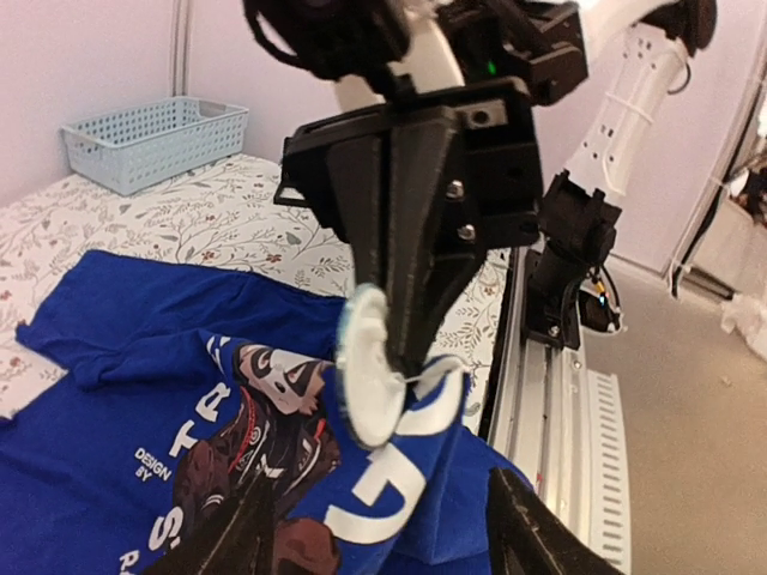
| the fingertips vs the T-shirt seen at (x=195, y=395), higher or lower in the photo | lower |
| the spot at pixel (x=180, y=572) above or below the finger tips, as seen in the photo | below |
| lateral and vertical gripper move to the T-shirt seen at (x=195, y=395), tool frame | 13.5 centimeters to the left and 10.5 centimeters down |
